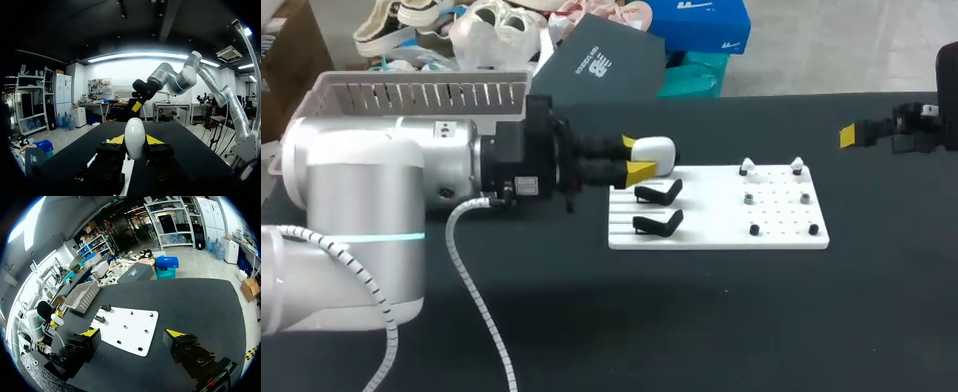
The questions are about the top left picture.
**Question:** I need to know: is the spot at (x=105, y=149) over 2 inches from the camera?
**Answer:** yes

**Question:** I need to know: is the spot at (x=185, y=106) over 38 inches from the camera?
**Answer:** yes

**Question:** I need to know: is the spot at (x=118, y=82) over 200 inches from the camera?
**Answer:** no

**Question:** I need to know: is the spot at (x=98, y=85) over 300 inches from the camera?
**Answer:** no

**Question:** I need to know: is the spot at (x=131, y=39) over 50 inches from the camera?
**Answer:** yes

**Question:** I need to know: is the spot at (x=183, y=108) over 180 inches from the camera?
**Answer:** no

